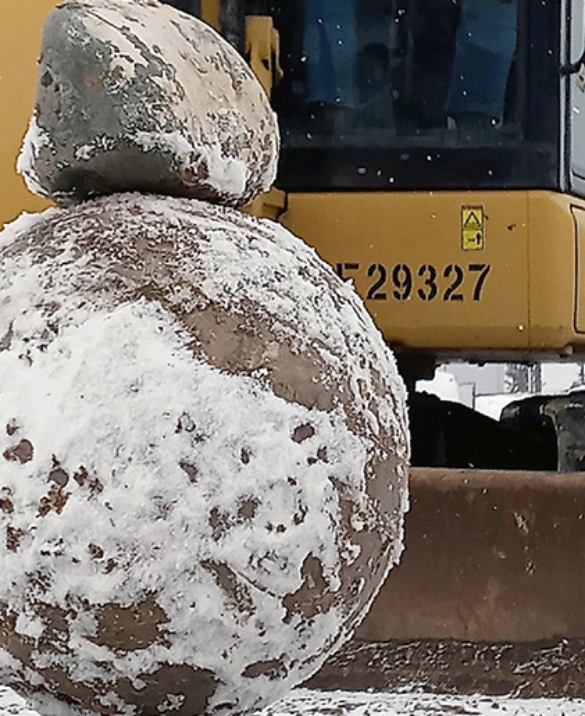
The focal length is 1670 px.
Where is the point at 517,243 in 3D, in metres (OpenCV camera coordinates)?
(0.60, -0.31, 4.53)

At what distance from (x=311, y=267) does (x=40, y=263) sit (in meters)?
0.30

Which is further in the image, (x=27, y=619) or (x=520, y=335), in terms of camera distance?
(x=520, y=335)

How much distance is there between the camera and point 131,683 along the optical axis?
168cm

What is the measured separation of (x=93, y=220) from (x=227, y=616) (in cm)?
44

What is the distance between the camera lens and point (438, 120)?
4.73m

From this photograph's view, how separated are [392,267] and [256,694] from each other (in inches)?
114

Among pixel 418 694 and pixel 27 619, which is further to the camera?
pixel 418 694

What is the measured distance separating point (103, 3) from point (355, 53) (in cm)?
297

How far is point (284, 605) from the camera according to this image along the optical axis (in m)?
1.66

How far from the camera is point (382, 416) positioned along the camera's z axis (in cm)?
175

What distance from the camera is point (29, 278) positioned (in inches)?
67.2

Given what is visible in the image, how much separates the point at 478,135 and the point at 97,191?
9.73ft

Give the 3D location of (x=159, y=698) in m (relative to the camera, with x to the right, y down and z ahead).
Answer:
(-0.14, 0.34, 1.70)

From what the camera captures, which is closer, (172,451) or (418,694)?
(172,451)

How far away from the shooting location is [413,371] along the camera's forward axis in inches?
198

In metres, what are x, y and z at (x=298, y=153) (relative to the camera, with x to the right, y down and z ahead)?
(0.02, -0.58, 4.74)

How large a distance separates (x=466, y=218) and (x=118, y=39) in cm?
287

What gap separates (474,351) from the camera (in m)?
4.76

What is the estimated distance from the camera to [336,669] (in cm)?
424

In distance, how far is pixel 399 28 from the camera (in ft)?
15.5
